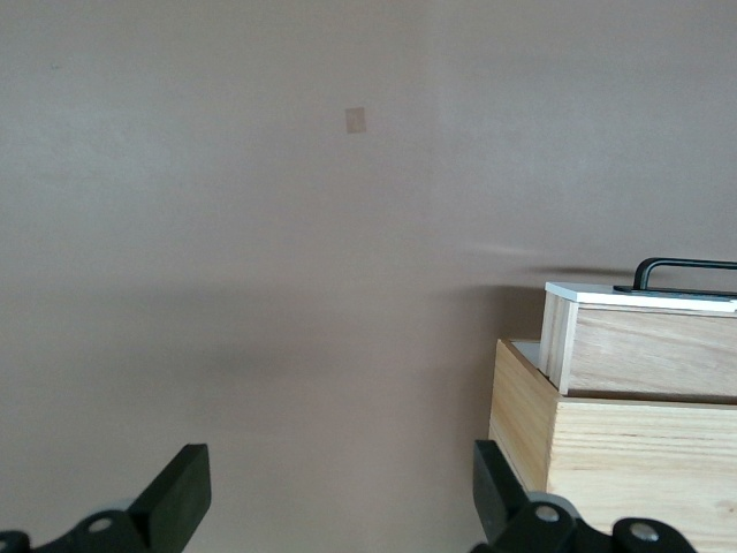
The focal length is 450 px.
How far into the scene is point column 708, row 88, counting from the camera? 21.1 in
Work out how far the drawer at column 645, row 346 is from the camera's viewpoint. 16.5 in
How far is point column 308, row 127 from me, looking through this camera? 21.6 in
